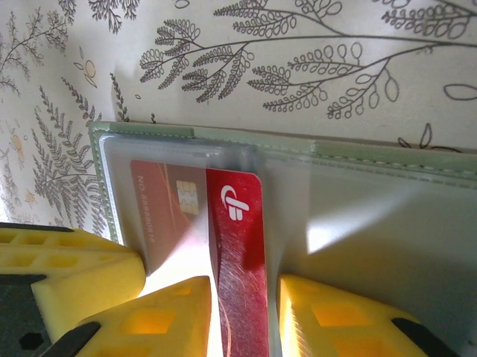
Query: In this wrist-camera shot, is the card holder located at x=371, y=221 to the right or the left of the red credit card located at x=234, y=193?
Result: Right
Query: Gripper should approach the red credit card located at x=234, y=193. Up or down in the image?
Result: Up
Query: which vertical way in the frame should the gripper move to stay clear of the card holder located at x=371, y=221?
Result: Down
